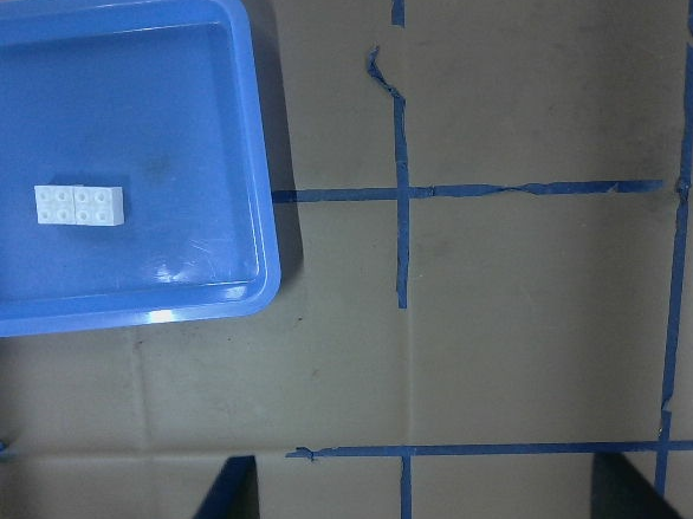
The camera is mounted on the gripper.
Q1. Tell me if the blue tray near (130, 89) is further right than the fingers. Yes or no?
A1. No.

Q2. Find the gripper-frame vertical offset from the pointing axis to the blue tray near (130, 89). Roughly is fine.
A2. Up 18 cm.

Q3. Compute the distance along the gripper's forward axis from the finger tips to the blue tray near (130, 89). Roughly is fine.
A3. 31 cm.

